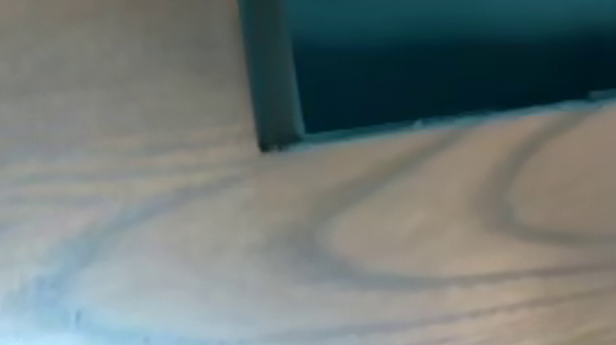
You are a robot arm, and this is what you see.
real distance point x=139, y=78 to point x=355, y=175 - 10.7 cm
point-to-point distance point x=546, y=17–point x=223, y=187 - 18.0 cm
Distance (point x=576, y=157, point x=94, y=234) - 23.1 cm
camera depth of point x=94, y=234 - 32.3 cm
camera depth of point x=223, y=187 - 33.3 cm
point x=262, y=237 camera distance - 33.6 cm
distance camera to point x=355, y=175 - 34.4 cm
